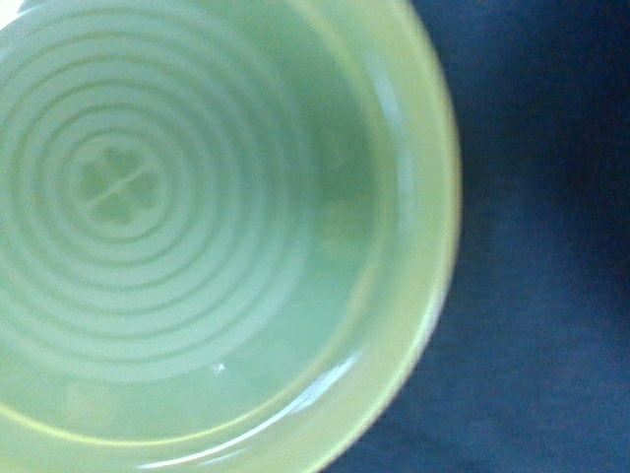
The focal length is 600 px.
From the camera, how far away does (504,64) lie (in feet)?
0.56

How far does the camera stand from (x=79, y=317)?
17.5 centimetres

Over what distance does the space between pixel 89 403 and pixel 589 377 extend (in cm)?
14.3

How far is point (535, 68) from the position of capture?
0.562 ft

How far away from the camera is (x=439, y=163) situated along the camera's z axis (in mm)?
171

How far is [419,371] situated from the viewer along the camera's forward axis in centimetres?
17.2

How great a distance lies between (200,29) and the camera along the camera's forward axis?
0.17 metres

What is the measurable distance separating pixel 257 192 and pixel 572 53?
98 millimetres

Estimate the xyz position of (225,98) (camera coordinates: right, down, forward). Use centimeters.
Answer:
(-2.6, -4.1, 17.4)

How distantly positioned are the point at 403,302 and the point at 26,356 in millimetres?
110

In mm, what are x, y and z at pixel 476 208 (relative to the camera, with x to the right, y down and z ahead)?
(46, -8, 172)

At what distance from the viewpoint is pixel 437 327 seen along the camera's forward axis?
0.17m

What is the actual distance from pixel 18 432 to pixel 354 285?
0.11 meters

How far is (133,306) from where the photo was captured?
0.17 m

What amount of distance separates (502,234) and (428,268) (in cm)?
2.3

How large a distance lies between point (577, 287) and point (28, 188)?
161mm

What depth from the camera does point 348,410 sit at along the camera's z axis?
0.530ft

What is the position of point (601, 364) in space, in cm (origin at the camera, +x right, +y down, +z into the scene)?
(8.1, 3.6, 17.1)
